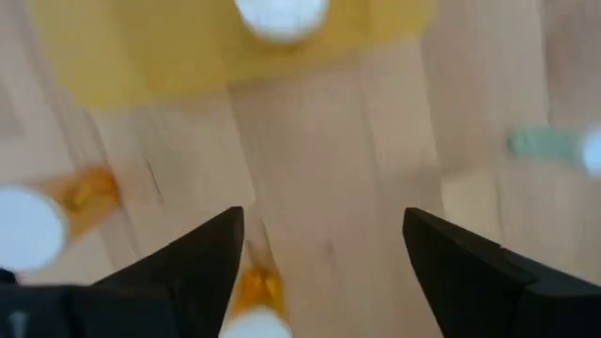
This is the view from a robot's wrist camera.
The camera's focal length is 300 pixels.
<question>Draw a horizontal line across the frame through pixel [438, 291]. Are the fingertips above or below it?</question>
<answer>Above.</answer>
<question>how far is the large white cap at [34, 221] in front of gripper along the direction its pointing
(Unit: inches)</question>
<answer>1.3 inches.</answer>
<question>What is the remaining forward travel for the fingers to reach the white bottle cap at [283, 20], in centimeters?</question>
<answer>5.9 centimeters.</answer>
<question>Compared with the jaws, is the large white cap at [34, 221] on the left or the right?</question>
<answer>Left.</answer>
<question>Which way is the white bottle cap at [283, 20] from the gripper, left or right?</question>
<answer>Left.</answer>
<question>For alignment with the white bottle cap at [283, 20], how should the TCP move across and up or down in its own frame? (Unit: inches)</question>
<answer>Left: 0.7 inches, then up: 2.8 inches.</answer>
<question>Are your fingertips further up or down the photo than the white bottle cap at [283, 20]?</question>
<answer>Down.</answer>
